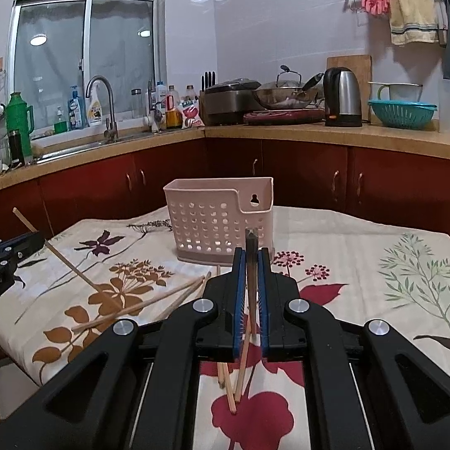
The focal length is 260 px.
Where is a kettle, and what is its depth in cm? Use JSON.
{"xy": [339, 81], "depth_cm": 82.4}
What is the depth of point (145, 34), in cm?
152.0
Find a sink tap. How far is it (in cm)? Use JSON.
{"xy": [112, 130], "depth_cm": 123.3}
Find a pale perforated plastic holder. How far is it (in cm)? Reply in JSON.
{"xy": [211, 212], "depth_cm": 42.0}
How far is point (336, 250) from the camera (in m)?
0.47
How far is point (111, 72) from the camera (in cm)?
142.5
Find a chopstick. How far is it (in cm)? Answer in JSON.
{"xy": [77, 328], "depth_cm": 27.9}
